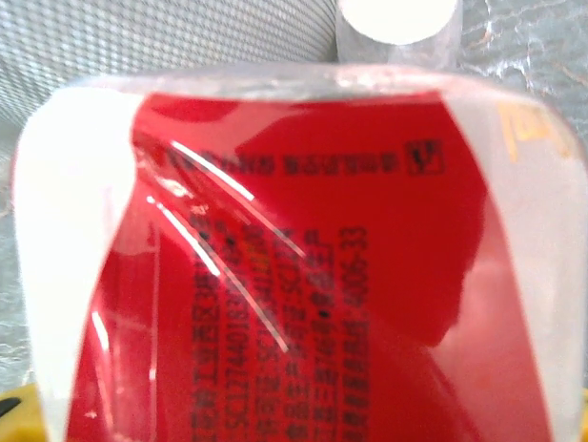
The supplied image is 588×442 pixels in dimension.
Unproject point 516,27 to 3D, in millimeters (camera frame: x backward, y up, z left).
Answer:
(-214, 114, -131)

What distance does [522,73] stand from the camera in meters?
0.20

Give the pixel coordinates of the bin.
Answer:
(163,31)

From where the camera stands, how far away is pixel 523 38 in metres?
0.21

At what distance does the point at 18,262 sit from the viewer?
0.740 ft

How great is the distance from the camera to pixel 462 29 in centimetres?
22.0

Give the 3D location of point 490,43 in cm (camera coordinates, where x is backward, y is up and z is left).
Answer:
(-21.4, 10.4, -11.5)

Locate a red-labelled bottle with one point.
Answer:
(306,279)

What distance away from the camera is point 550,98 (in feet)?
0.65

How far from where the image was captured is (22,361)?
0.685ft

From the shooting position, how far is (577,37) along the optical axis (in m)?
0.21

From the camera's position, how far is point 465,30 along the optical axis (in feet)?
0.72
